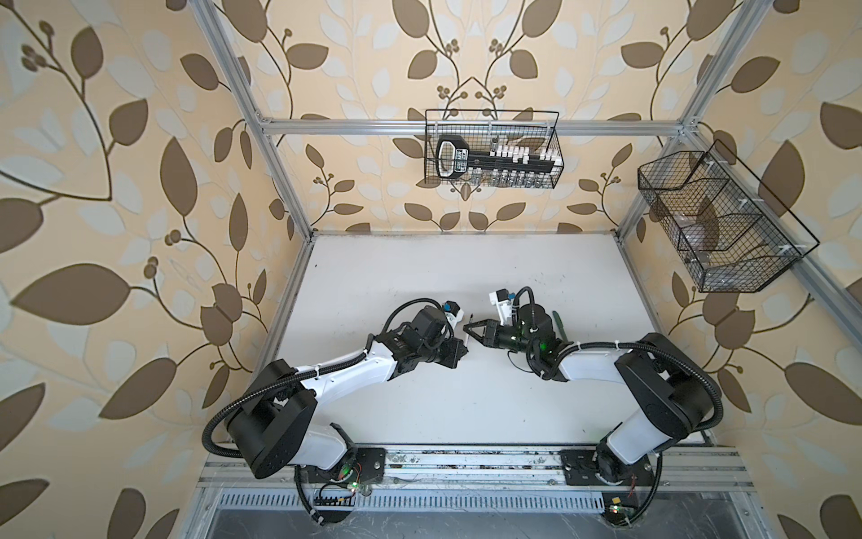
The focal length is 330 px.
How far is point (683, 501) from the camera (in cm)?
70.9
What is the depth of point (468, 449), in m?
0.780
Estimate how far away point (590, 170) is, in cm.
105.8
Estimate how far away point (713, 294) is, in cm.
87.0
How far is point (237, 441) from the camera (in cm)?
44.4
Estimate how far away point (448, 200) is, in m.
1.139
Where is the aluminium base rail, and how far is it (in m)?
(419, 479), 0.738 m
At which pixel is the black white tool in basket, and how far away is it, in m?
(454, 157), 0.847 m
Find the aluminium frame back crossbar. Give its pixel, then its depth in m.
(263, 125), 0.923 m
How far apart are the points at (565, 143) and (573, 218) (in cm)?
30.6
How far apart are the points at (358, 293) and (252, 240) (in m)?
0.337
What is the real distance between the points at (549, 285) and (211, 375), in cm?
96.5
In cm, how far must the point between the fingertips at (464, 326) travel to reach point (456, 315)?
9.2
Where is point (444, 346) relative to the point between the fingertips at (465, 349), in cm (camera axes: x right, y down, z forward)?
-5.4, -3.1, -10.0
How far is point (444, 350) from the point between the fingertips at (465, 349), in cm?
11.9
